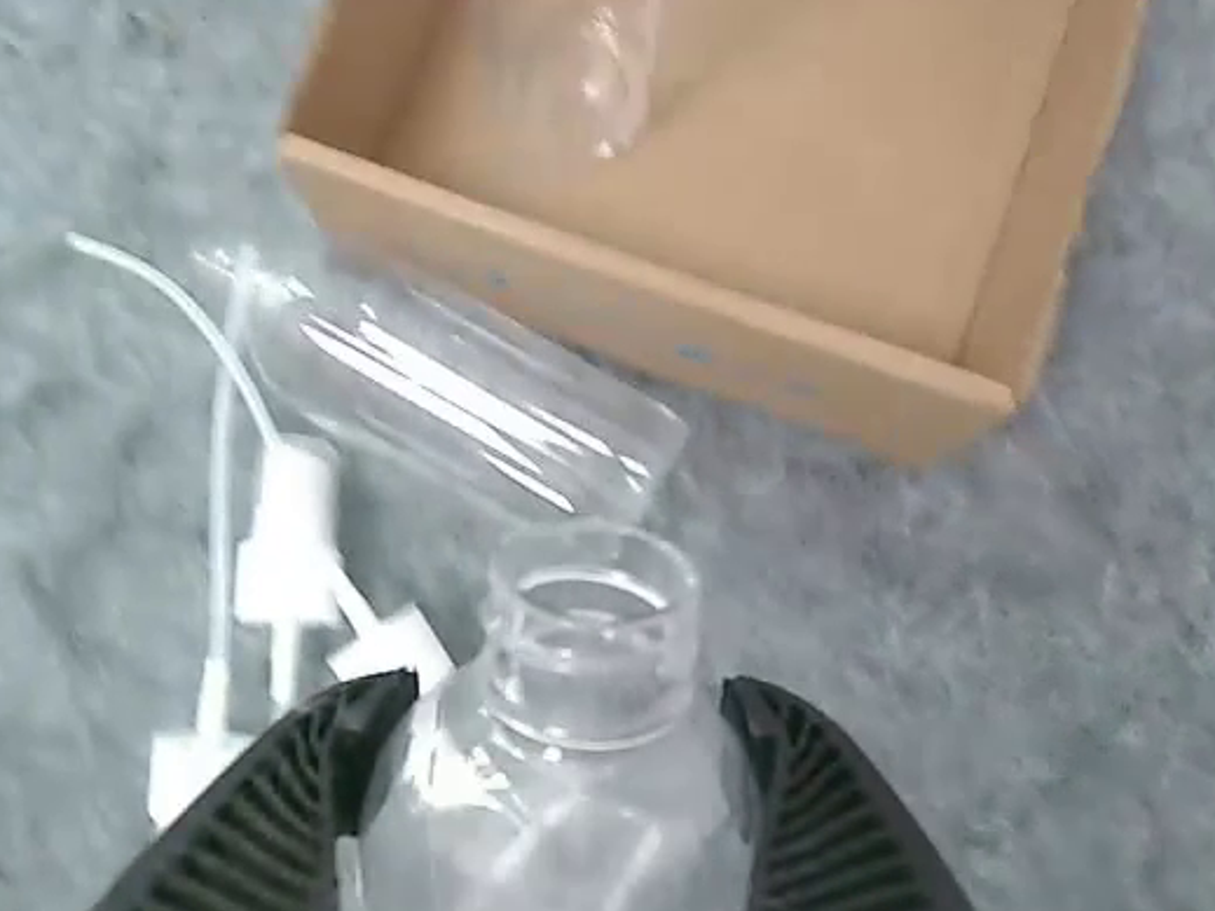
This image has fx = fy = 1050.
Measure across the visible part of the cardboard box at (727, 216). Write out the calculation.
Physical size: about 17.0 cm
Endpoints: (317, 216), (1082, 216)
Apparent size = 1082 - 317 = 765 px
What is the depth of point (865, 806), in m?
0.107
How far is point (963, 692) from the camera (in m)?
0.253
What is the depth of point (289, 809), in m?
0.106
